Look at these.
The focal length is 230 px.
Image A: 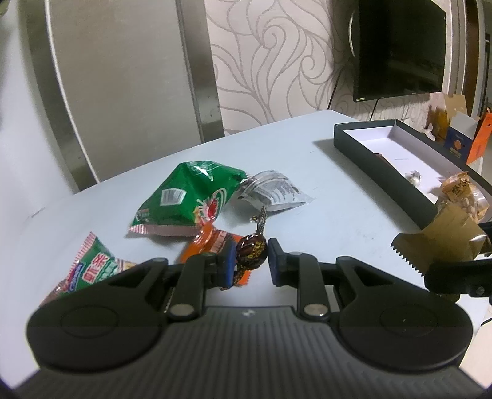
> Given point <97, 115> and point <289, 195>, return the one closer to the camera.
point <289, 195>
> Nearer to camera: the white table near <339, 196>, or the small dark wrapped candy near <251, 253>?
the small dark wrapped candy
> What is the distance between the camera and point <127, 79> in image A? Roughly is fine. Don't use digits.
three hundred seventy-seven millimetres
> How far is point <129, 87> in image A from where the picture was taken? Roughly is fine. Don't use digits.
three hundred eighty-eight millimetres
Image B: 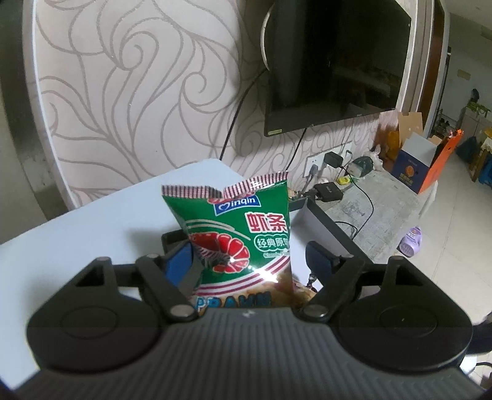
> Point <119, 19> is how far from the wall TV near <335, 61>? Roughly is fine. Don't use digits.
five hundred twenty-two millimetres
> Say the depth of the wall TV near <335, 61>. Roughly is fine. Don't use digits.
five hundred fourteen millimetres
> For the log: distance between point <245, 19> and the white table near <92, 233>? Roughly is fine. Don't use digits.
four hundred ninety-seven millimetres
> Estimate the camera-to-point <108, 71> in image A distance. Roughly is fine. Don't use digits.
three hundred forty-eight millimetres
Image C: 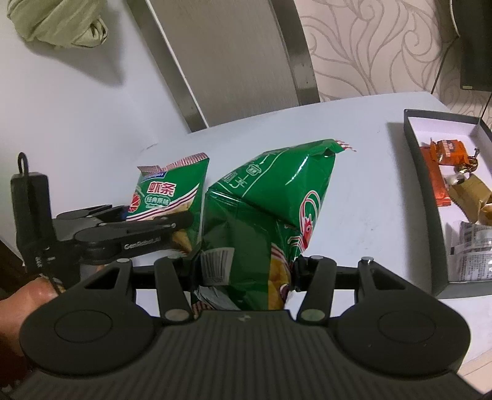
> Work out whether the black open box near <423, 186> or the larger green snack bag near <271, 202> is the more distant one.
the black open box
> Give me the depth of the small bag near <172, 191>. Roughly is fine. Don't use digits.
two hundred thirty-three millimetres
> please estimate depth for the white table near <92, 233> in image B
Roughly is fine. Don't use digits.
two hundred forty-one millimetres
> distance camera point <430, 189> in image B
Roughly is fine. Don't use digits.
one thousand seventy-five millimetres
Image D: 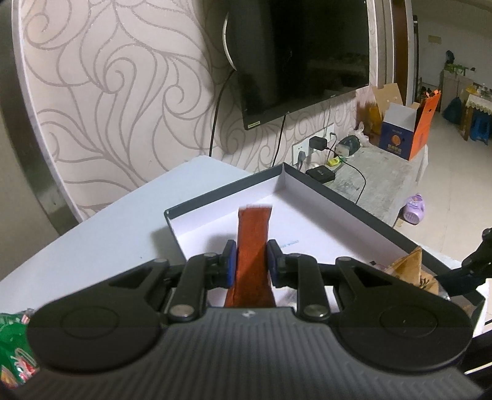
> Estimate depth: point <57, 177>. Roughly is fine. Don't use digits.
three hundred twenty-nine millimetres
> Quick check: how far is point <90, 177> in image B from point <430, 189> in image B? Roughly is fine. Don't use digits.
one thousand six hundred two millimetres
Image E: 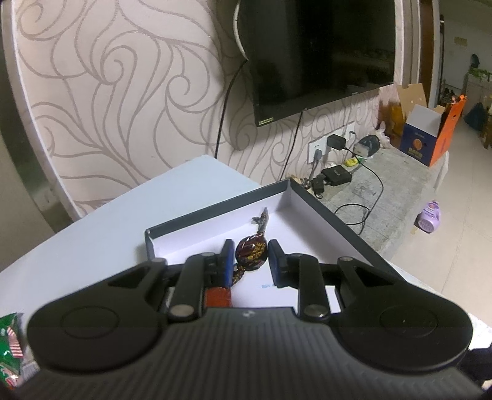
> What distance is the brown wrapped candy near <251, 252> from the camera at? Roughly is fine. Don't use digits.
one hundred forty millimetres
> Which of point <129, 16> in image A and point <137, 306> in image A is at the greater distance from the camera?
point <129, 16> in image A
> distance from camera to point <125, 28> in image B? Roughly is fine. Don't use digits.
two hundred seventy-six millimetres
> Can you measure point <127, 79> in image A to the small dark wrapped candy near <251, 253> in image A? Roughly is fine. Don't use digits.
four hundred thirty-four millimetres
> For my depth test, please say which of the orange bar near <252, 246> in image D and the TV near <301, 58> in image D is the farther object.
the TV
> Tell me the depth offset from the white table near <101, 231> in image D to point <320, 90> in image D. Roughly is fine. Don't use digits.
four hundred thirty-six millimetres
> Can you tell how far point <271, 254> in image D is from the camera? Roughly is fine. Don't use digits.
one hundred twenty-seven millimetres
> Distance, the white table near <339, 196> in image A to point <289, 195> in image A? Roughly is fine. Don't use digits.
seventy-nine millimetres
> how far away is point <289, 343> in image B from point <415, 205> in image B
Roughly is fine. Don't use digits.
one thousand one hundred eighty-four millimetres
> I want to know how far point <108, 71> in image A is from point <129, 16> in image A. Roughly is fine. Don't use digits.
one hundred twenty-one millimetres
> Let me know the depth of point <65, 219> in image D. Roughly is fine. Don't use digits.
three hundred thirty-four millimetres
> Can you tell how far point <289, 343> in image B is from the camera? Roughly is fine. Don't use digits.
forty-eight millimetres
